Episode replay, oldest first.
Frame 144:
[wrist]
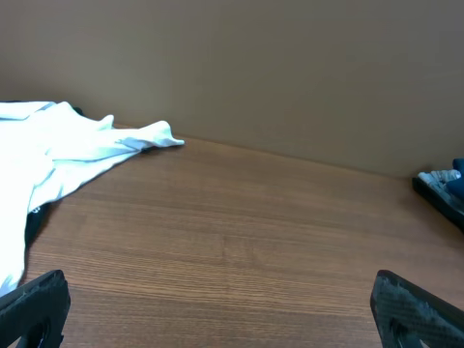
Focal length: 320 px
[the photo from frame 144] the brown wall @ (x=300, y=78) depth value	22.6 in
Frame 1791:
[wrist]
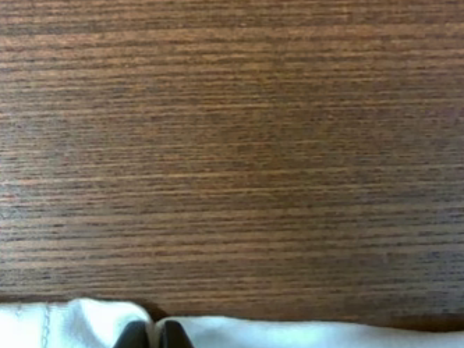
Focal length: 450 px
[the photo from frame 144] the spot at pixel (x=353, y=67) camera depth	22.5 in
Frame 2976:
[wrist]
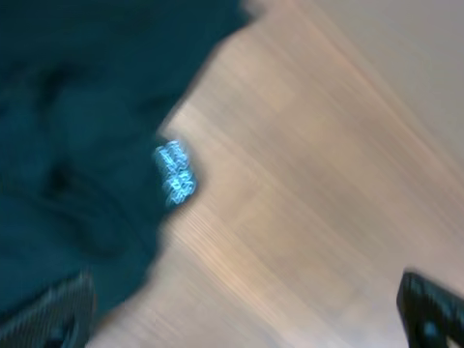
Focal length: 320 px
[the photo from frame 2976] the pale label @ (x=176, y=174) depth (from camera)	11.2 in
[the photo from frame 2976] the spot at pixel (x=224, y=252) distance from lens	12.3 in
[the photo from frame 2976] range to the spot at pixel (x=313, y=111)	15.8 in
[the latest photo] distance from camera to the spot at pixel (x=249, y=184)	13.5 in
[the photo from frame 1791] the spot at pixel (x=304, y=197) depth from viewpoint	4.2 in
